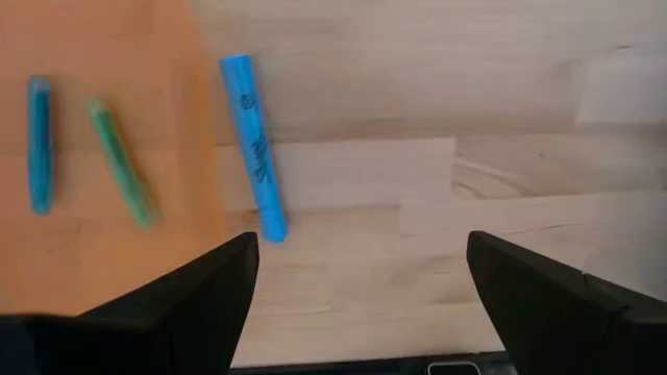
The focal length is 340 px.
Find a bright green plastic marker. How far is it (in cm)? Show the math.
Location: (130, 185)
Edges: (91, 101), (151, 226)
Apparent size = √((151 − 91)² + (226 − 101)²) = 139 px
True size ≈ 8.8 cm
Depth = focal length × true size / apparent size = 340 × 8.8 / 139 = 21.5 cm
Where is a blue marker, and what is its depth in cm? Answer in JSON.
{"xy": [237, 64], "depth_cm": 18.8}
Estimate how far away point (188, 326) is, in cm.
6.5
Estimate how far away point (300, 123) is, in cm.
21.6
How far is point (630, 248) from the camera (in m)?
0.27
